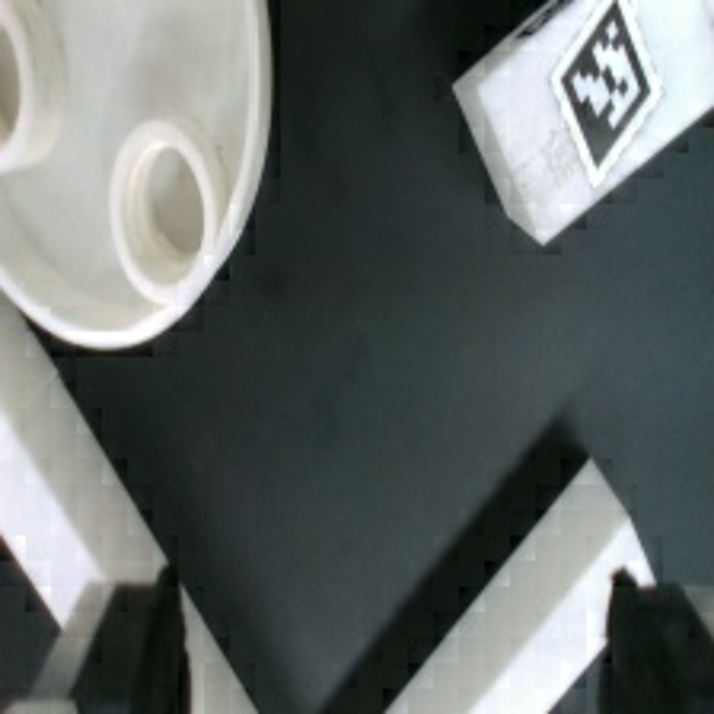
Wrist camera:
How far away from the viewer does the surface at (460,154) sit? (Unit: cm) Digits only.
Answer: 18.8
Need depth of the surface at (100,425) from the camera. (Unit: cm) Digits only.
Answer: 19.8
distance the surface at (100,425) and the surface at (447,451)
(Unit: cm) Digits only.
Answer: 13.8
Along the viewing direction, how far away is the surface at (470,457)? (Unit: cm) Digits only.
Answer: 20.8
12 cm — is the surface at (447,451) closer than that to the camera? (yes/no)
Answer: No
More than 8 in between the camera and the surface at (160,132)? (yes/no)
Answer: No
